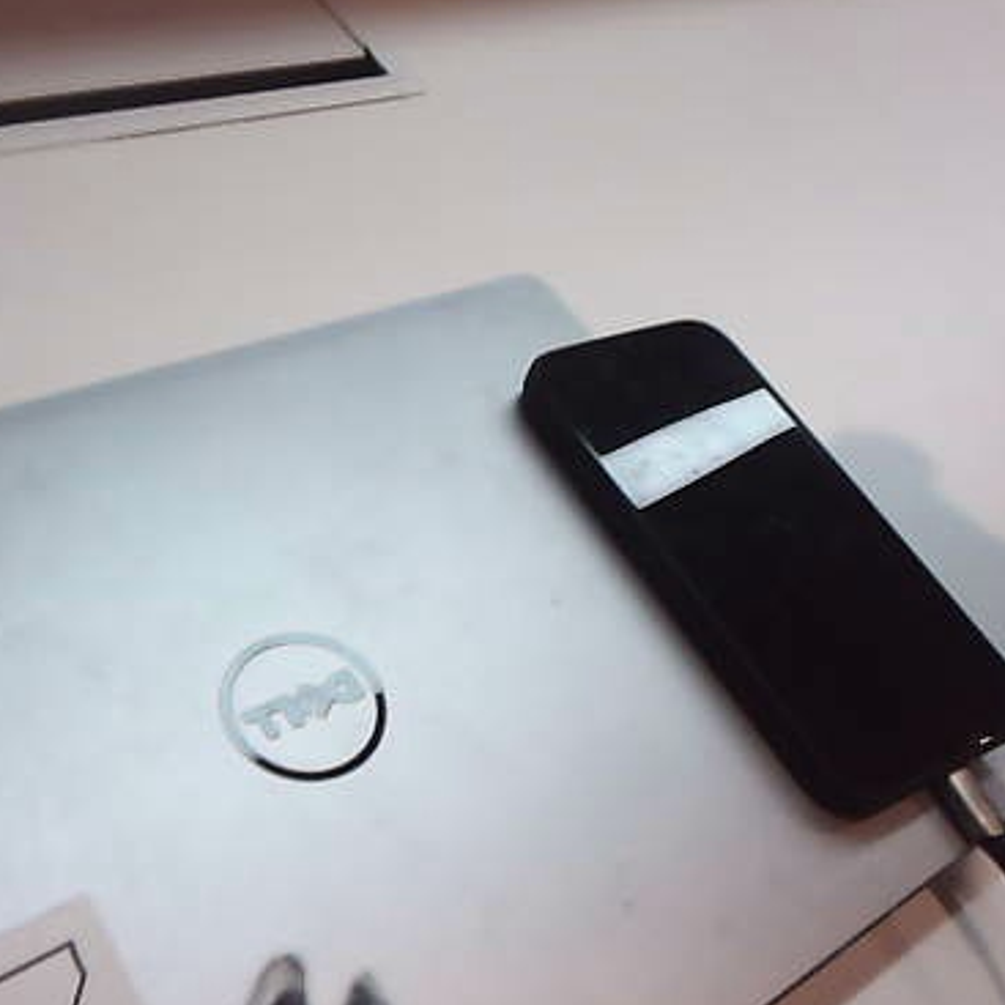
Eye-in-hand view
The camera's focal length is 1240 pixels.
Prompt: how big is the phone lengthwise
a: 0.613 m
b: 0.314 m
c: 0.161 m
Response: c: 0.161 m

